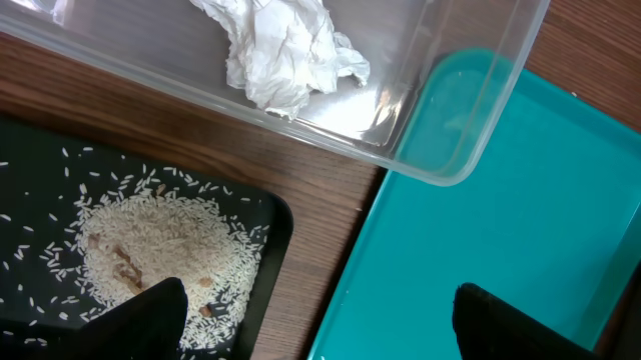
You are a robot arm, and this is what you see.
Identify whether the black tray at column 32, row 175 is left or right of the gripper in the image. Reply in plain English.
My answer: left.
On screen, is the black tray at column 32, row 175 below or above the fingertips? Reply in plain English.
The black tray at column 32, row 175 appears above the fingertips in the image.
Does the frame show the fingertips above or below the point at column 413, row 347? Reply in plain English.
In the frame, the fingertips are above the point at column 413, row 347.
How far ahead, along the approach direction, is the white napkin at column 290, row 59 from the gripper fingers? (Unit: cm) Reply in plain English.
I'd say 15.5 cm.
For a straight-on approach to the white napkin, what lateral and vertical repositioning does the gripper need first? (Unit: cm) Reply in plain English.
Move the gripper 1.9 cm left and 5.0 cm up.
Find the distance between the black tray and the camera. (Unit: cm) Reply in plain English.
Looks like 22.6 cm.
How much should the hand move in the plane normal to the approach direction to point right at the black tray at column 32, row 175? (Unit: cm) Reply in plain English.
The in-plane displacement from the gripper axis to the black tray at column 32, row 175 amounts to 20.2 cm left and 2.4 cm down.
